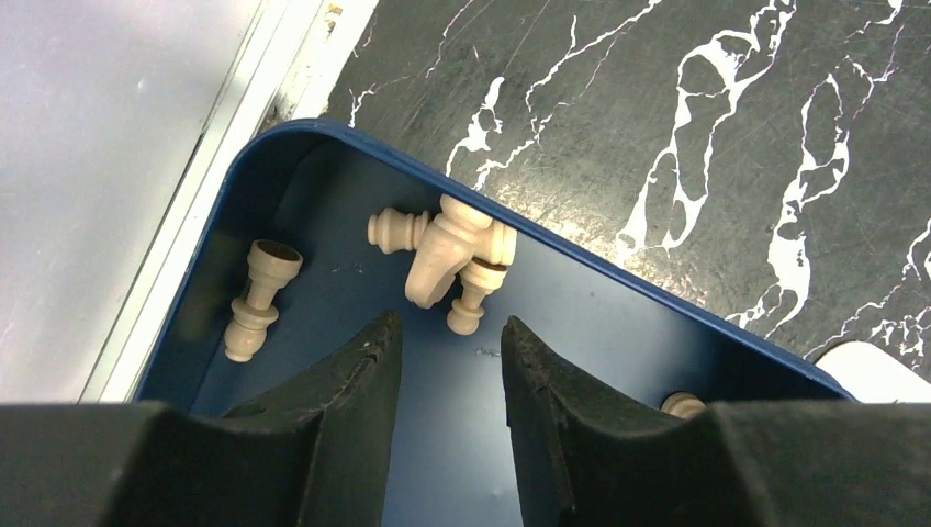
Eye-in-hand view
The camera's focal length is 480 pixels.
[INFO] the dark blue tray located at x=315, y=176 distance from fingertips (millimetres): 69
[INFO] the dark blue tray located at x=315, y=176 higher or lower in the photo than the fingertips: higher
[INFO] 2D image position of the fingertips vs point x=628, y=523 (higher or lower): higher
